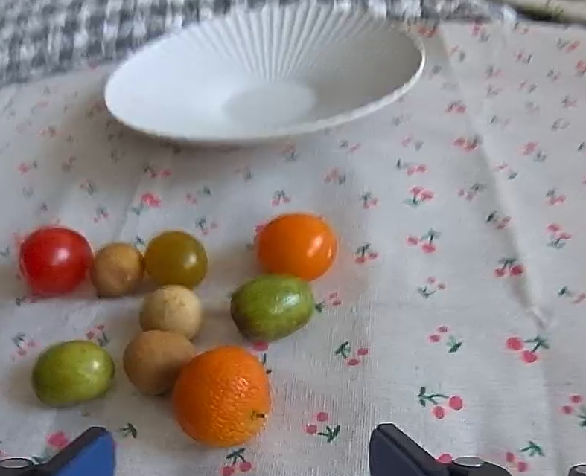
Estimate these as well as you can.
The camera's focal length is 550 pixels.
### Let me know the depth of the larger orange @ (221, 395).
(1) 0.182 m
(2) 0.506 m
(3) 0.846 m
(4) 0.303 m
1

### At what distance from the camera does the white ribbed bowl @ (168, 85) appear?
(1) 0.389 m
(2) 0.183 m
1

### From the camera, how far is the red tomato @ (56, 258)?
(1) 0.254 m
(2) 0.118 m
1

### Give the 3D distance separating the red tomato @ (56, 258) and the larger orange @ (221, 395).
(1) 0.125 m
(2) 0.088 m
1

